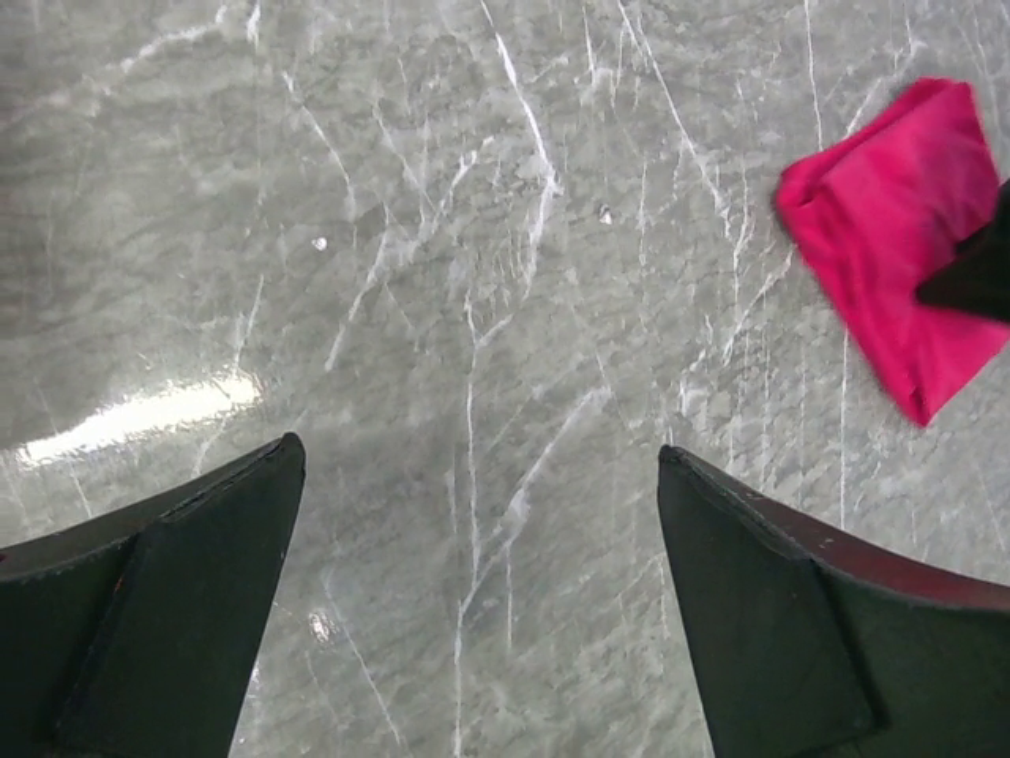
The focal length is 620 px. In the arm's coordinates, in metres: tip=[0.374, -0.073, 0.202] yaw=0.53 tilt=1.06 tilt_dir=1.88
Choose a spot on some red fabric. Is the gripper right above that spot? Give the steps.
Red fabric: pixel (875, 209)
Spot straight below the gripper: (363, 461)
Offset right in the picture ≈ 0.366 m
Offset up in the picture ≈ 0.194 m
Picture right, in the arm's axes = (cos(yaw), sin(yaw)) = (cos(0.53), sin(0.53)) = (0.863, 0.506)
Picture up, in the arm's axes = (-sin(yaw), cos(yaw)) = (-0.506, 0.863)
Move = offset right × picture right + offset up × picture up = 0.366 × (0.863, 0.506) + 0.194 × (-0.506, 0.863) = (0.218, 0.353) m
Goal = tip + move = (0.374, -0.073) + (0.218, 0.353) = (0.592, 0.280) m
Length of the move = √(0.218² + 0.353²) = 0.415 m
Lined up (within 0.02 m)? 0.415 ≥ 0.02, so no
